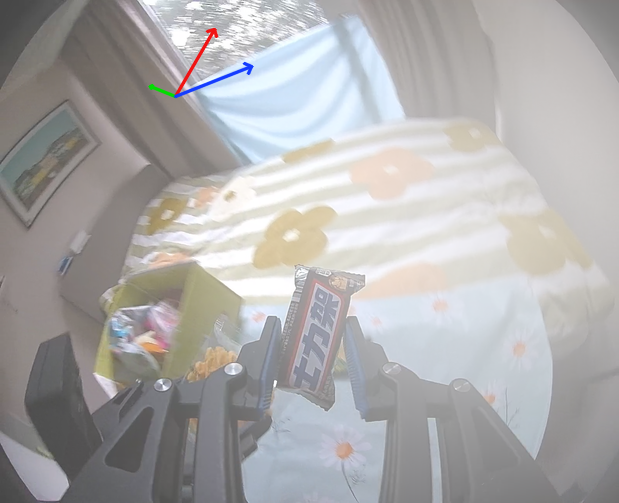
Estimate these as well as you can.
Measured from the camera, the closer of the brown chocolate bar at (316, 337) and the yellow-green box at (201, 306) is the brown chocolate bar.
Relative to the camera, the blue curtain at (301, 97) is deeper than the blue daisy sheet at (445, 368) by 84.8 cm.
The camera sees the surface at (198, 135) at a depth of 120.6 cm.
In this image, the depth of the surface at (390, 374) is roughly 7.6 cm.
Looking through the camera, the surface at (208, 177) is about 133.5 cm away.
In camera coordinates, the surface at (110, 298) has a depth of 88.6 cm.
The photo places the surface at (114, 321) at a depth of 33.3 cm.
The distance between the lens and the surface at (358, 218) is 67.5 cm.
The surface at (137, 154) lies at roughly 120.4 cm from the camera.
